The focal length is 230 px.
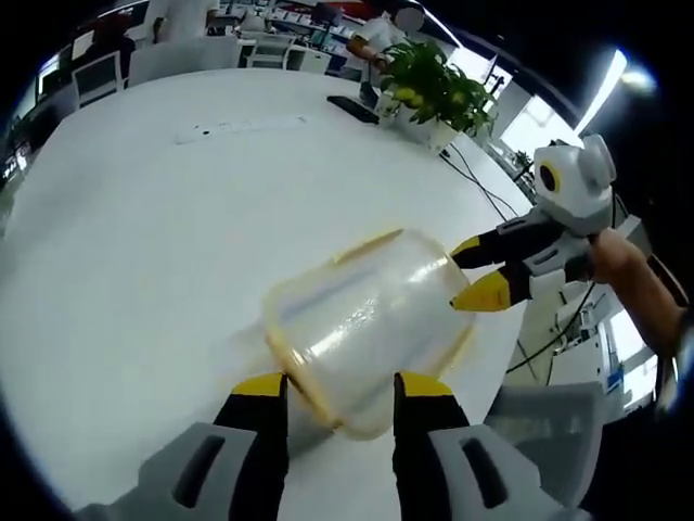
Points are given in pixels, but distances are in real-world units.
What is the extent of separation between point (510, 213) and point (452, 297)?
0.767 m

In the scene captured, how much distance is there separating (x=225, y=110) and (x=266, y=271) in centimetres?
38.9

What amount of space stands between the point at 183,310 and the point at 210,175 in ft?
0.586

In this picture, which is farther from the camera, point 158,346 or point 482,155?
point 482,155

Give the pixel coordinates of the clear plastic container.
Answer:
(363,315)

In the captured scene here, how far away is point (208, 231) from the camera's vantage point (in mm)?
202

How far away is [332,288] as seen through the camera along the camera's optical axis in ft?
0.477

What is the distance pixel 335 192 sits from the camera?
0.307 metres

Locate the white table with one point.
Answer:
(141,250)

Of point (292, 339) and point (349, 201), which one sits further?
point (349, 201)

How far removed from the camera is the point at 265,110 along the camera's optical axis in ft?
1.259

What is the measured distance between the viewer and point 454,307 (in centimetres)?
15.7

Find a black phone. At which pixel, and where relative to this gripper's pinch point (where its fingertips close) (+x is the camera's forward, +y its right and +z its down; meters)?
(352, 112), offset (0.403, 0.030, -0.481)

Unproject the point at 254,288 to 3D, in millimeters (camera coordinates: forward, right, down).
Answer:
(194, -79, 17)

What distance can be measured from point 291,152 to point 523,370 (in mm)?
2299

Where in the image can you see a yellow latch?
(367, 245)

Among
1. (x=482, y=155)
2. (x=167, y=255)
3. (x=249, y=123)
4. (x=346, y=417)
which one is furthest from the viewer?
(x=482, y=155)

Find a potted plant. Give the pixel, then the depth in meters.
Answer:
(439, 87), 0.429 meters

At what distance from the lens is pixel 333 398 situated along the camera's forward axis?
4.50 inches

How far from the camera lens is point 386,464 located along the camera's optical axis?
0.149 m

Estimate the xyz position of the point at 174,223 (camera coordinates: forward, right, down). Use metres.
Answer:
(0.189, -0.177, -0.048)

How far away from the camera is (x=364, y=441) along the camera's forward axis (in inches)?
6.16
